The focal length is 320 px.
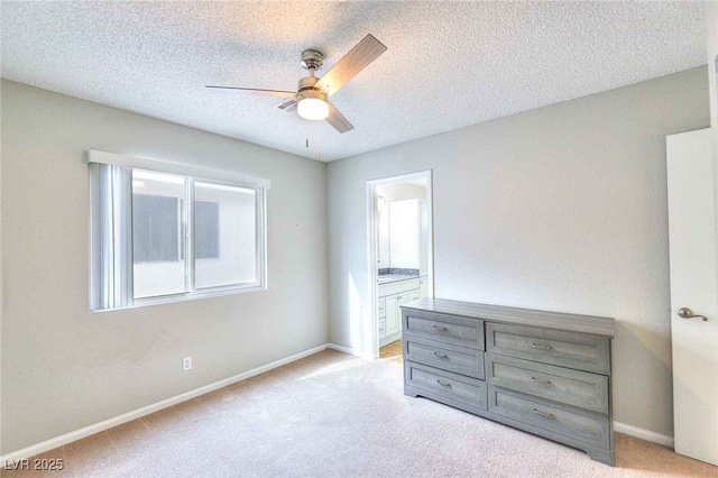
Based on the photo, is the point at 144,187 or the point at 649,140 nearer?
the point at 649,140

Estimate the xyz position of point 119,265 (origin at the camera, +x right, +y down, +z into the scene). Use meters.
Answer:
(-1.92, 0.21, 2.58)

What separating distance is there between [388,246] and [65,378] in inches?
165

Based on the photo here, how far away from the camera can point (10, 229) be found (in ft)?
6.97

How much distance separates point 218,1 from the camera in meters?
1.48

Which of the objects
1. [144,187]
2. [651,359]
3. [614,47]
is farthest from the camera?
[144,187]

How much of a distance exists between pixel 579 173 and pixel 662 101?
641 millimetres

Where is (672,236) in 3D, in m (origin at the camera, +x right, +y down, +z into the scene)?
(2.05, -0.02, 2.11)

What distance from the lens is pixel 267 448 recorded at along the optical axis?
223 cm

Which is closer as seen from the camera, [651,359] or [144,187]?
[651,359]

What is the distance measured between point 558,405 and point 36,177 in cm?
392

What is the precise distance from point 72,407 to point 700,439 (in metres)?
4.22

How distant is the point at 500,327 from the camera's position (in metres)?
2.44

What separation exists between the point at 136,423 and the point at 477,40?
364 cm

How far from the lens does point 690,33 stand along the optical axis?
1.76 m

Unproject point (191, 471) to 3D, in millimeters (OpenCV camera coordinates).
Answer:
(-1048, 1455, 2016)

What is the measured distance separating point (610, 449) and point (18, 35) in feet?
13.5

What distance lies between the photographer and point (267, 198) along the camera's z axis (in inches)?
146

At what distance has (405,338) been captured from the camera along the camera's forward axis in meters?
2.98

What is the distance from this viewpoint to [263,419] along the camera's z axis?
2.60 metres

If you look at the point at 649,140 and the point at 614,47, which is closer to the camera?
the point at 614,47

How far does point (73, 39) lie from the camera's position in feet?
5.71

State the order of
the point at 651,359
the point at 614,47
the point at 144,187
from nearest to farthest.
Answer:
the point at 614,47 → the point at 651,359 → the point at 144,187
